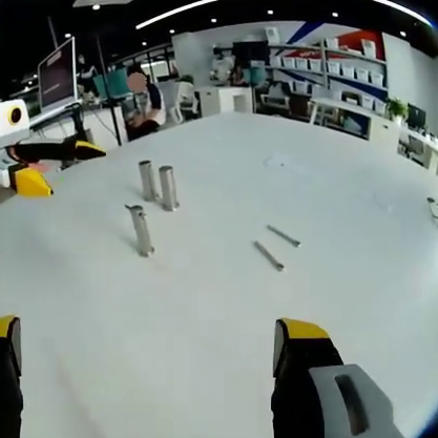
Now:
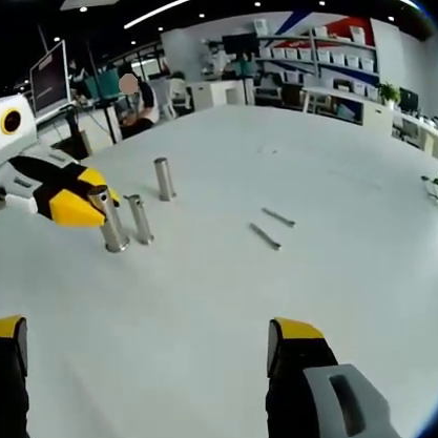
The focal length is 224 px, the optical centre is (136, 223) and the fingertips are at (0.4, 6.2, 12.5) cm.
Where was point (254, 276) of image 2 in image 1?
[256, 296]
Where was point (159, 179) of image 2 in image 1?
[163, 187]
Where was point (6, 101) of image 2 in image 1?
[11, 101]
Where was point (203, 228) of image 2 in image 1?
[205, 242]
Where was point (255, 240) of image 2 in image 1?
[258, 258]
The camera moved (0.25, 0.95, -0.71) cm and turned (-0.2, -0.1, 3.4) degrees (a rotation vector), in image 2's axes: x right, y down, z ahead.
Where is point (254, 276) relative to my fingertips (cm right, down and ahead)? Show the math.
In image 1: (256, 296)
Lens distortion: too large to triangulate
Depth by eye ~ 19.2 cm
Right of the camera ~ 11.5 cm
Down from the camera ~ 5.2 cm
Offset = (right, down, depth) - fingertips = (11.5, 5.2, 19.2) - (0.4, 6.2, 12.5) = (11.1, -1.0, 6.7) cm
Between the fingers? no
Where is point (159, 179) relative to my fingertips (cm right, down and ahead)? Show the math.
In image 1: (163, 187)
Lens distortion: small
With the camera's turn undone = (163, 187) rotated by (0.2, 0.1, -3.4) degrees = (161, 185)
Shift in y = 185 - 179 = 6 px, too small to triangulate
Depth by eye ~ 32.6 cm
Right of the camera ~ 3.3 cm
Down from the camera ~ -6.6 cm
Offset = (right, down, depth) - fingertips = (3.3, -6.6, 32.6) - (0.4, 6.2, 12.5) = (2.9, -12.8, 20.1) cm
Between the fingers? no
